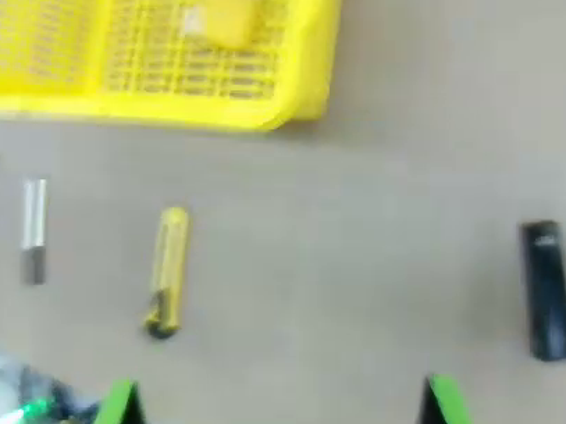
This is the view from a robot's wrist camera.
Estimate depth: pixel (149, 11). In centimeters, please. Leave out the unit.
51.7
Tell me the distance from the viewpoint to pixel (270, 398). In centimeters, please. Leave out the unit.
49.0
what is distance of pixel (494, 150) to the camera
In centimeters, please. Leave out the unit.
41.5
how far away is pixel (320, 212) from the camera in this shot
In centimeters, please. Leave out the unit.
46.9
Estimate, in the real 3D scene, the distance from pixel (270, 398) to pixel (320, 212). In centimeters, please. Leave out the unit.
19.6
